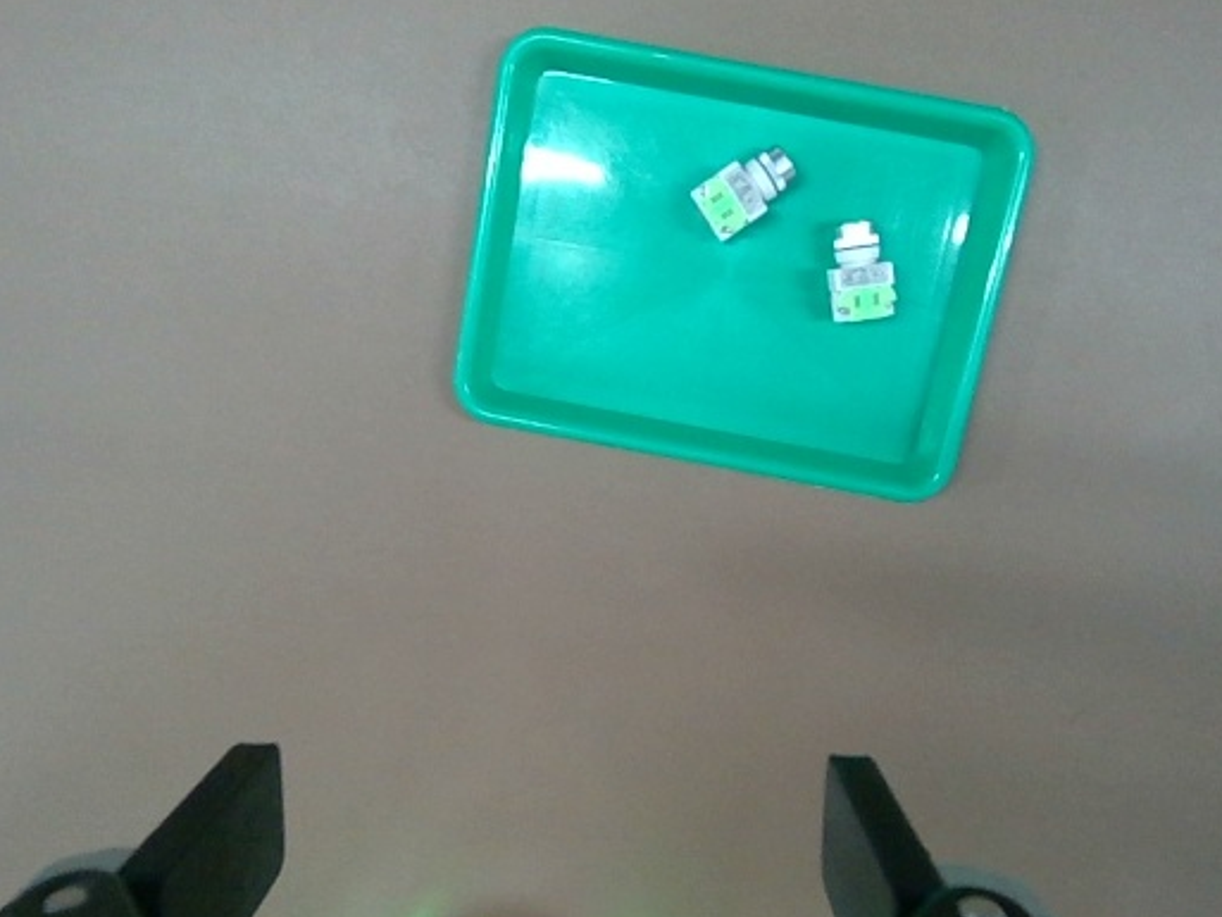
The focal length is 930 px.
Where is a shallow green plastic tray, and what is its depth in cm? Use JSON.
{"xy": [618, 327], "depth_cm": 62.6}
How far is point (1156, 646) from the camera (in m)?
0.653
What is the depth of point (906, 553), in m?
0.648
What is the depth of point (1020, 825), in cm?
68.6
